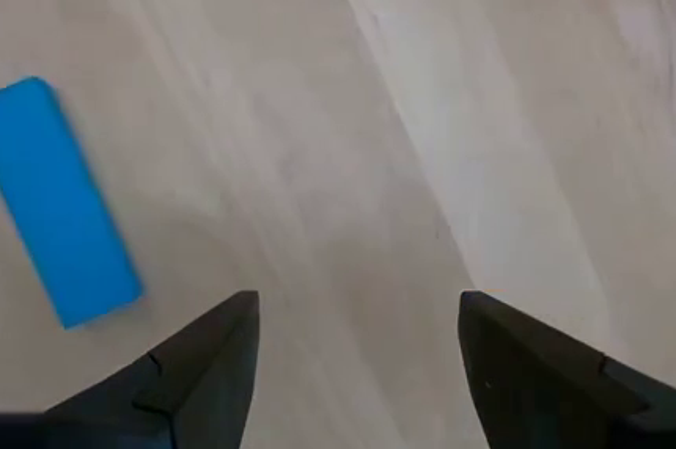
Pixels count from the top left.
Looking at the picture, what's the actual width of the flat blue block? 2.7 centimeters
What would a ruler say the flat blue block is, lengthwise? 7.6 centimeters
